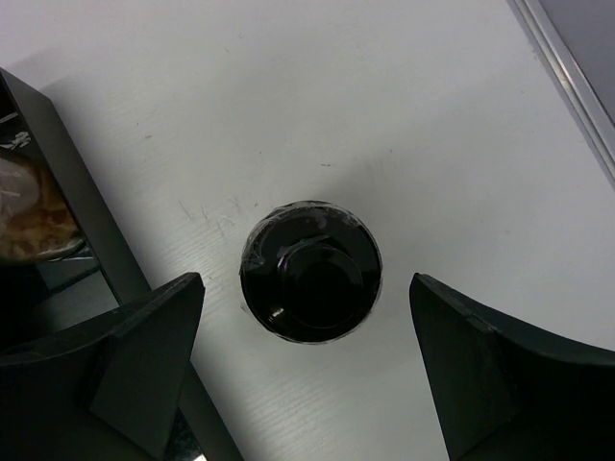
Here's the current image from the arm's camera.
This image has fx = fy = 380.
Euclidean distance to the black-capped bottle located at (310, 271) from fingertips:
3 cm
